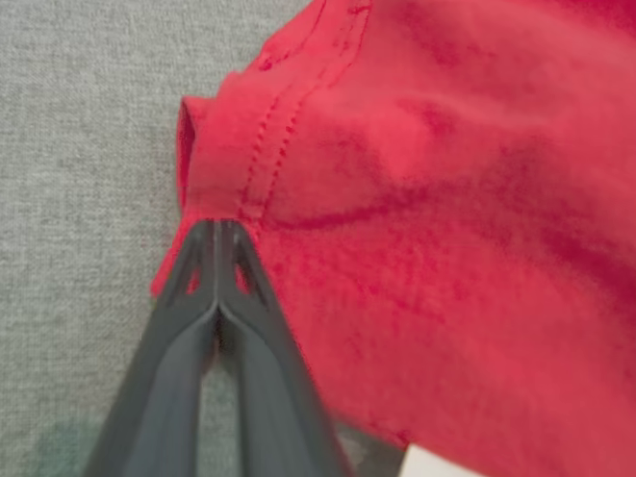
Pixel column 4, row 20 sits 11.6 centimetres from the camera.
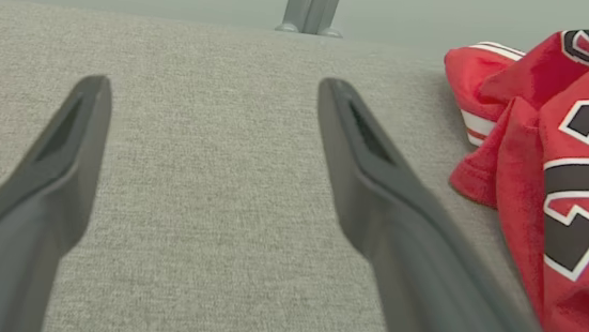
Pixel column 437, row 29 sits 82.2 centimetres from the camera.
